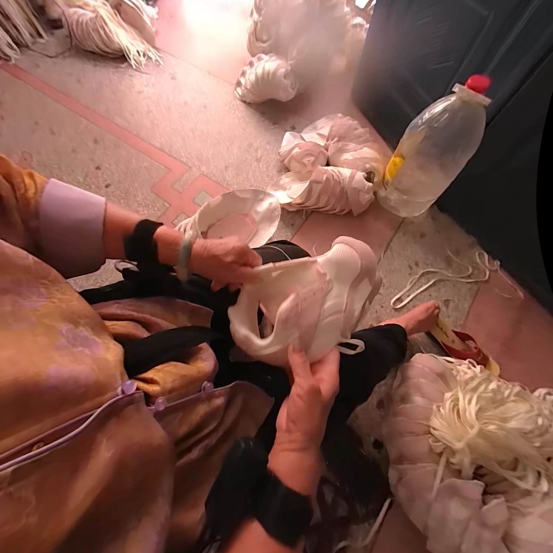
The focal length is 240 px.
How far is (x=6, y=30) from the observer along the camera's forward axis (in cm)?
118.7

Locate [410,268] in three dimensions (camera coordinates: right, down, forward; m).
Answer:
(0.462, -0.029, 0.836)

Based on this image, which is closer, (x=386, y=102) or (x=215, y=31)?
(x=386, y=102)

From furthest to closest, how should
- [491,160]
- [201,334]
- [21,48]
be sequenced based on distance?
[21,48]
[491,160]
[201,334]

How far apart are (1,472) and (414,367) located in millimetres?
714

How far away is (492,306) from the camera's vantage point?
0.80 metres

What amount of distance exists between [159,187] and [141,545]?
109.5 cm

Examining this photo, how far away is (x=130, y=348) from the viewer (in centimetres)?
24.3

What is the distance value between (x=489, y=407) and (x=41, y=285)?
0.81 m

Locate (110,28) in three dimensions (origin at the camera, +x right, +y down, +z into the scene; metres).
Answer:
(-0.814, -1.220, 1.194)

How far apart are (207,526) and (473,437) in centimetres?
56.9

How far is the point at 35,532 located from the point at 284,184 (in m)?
0.96

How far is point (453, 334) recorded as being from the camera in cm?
74.1

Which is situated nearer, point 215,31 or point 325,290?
point 325,290

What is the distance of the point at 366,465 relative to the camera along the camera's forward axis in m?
0.64

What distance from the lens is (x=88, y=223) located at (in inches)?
10.37

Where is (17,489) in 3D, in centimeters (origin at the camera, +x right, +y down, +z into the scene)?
(-11.2, 9.2, 10.5)

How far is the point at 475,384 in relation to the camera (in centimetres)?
58.2

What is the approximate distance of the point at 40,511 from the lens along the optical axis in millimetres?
108

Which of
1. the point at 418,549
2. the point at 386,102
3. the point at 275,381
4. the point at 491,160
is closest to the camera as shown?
the point at 275,381

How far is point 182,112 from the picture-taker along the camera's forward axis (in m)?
1.14

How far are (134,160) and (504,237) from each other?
144.7 cm

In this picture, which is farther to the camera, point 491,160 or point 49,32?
point 49,32
